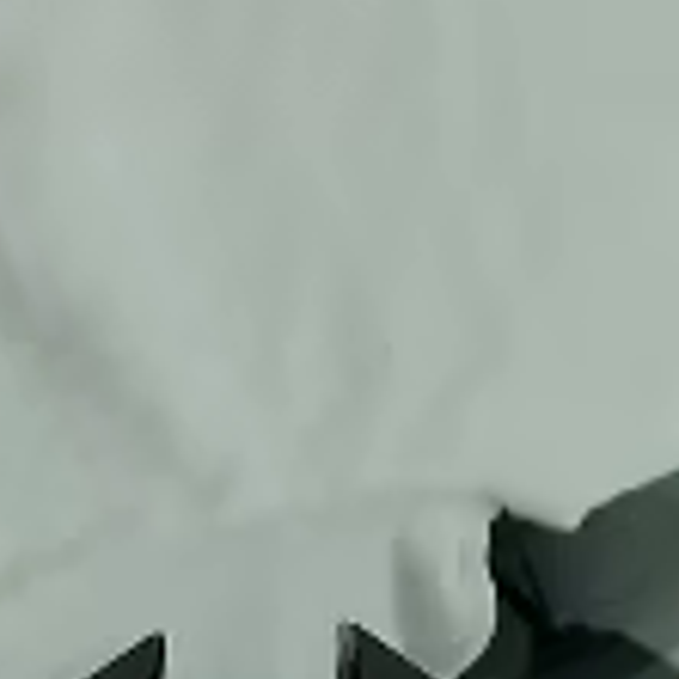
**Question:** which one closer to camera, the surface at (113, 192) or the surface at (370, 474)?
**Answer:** The surface at (113, 192), it seems.

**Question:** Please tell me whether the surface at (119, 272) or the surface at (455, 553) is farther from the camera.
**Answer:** The surface at (455, 553) lies farther out.

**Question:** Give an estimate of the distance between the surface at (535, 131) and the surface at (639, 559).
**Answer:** They're about 0.300 m apart.

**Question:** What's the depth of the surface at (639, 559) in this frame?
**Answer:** The depth is 0.617 m.

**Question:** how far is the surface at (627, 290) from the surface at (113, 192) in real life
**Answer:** roughly 0.218 m

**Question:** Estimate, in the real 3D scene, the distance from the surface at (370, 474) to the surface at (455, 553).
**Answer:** Approximately 0.065 m.

